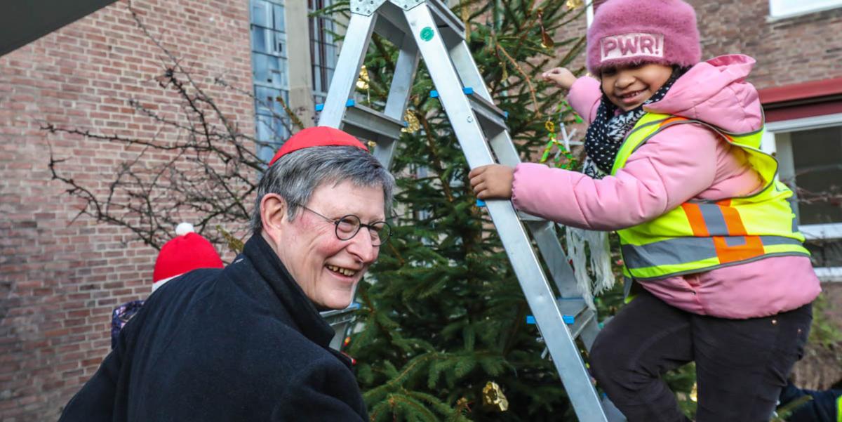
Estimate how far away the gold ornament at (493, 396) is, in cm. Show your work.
Endpoints: (487, 381), (504, 411)
Actual size ≈ 13.6 cm
Apparent size = √((504 − 487)² + (411 − 381)²) = 34 px
Focal length ≈ 710 px
Depth = focal length × actual size ÷ apparent size = 710 × 13.6 ÷ 34 = 284.0 cm
